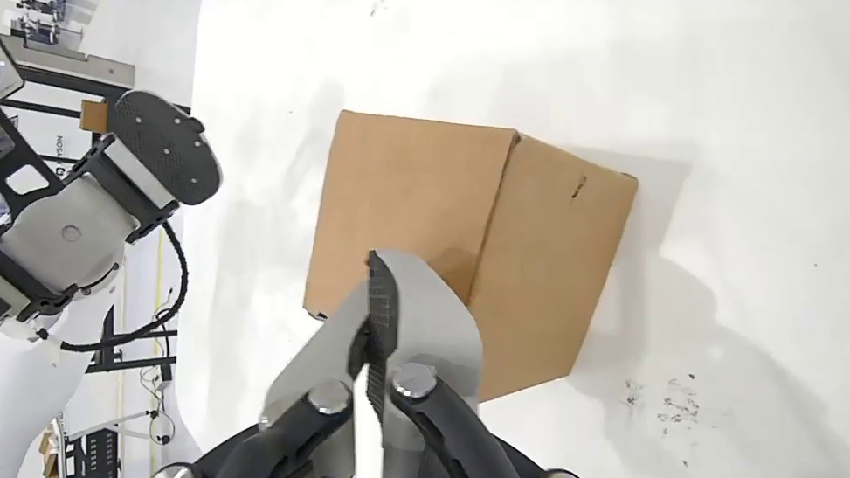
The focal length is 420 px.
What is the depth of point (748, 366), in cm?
12.3
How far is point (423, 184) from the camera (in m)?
0.129
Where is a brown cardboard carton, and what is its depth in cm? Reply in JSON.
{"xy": [513, 219], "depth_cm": 11.7}
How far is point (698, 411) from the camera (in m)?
0.134
